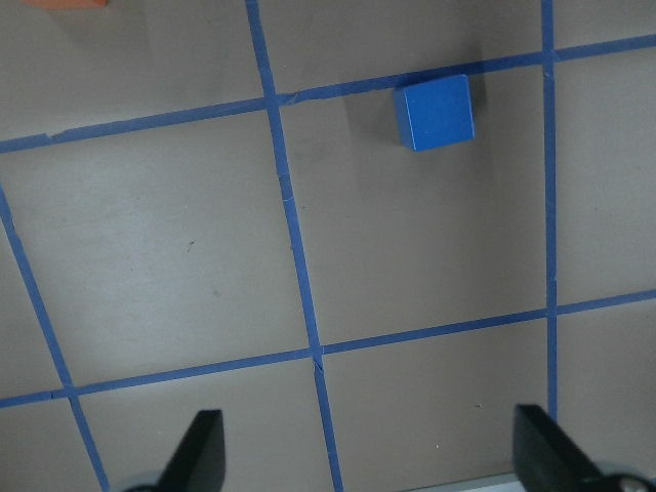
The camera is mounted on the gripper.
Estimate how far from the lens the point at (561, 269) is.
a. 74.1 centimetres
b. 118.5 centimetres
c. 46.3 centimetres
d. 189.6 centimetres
c
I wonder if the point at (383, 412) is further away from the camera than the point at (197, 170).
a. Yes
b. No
a
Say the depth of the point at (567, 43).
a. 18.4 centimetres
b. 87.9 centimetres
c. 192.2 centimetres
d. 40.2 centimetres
d
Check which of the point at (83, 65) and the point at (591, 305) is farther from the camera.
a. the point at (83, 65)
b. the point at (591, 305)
b
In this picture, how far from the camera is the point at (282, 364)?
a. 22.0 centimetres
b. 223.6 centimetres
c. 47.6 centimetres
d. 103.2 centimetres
c
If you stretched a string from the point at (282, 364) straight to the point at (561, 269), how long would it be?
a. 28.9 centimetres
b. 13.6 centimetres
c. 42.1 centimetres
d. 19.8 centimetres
a
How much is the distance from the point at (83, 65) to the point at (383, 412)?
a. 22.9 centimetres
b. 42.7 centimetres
b
